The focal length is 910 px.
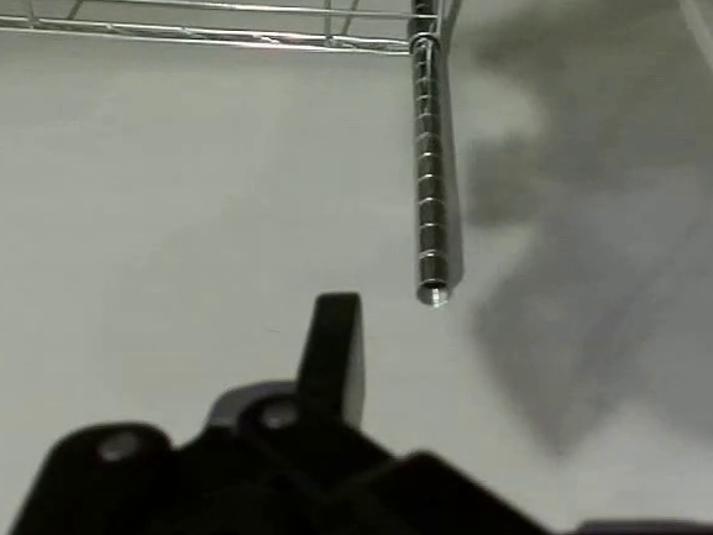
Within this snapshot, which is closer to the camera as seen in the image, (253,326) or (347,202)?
(253,326)

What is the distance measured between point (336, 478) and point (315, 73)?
0.714 meters

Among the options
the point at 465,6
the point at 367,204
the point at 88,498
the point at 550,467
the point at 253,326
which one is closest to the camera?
the point at 88,498

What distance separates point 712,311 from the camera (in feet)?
1.898

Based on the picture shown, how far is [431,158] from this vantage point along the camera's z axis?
0.644 metres

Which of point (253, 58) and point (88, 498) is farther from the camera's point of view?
point (253, 58)

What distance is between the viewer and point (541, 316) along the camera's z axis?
1.884 ft

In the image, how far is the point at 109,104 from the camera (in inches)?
29.39

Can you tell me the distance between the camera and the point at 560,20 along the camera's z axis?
2.885 feet

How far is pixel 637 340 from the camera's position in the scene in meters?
0.559

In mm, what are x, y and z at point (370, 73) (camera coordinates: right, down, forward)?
(13, -170, 790)

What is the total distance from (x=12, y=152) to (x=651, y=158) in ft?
1.601

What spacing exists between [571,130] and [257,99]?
0.260 meters

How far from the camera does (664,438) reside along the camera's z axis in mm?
503

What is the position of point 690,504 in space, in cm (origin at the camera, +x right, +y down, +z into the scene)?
(17.7, 12.6, 46.9)

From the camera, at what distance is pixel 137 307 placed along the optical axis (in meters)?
0.577

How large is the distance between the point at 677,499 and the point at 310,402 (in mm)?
404

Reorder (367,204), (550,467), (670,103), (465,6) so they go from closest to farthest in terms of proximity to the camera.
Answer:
(550,467) < (367,204) < (670,103) < (465,6)

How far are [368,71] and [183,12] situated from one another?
0.638 feet

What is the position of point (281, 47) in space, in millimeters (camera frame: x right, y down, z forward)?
(-65, -196, 810)

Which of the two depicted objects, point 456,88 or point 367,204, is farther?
point 456,88

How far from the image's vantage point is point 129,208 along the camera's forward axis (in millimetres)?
647

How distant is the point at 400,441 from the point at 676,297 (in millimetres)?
222
